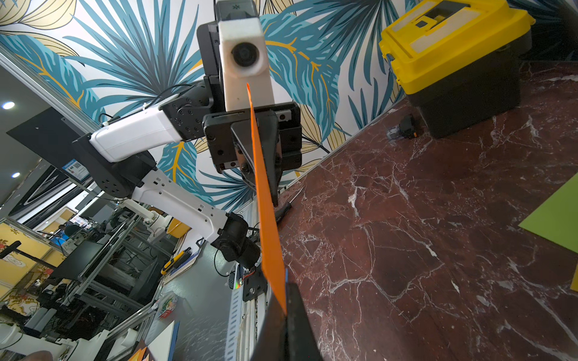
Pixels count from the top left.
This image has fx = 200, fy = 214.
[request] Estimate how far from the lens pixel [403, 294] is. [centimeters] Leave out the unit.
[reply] 30.6
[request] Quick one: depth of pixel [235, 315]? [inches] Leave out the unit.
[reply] 19.0
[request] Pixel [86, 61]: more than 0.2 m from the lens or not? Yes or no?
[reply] yes
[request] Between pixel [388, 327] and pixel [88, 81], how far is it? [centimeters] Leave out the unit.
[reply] 92.5
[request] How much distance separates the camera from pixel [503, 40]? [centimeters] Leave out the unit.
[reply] 31.5
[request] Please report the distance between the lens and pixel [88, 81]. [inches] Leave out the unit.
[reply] 23.8
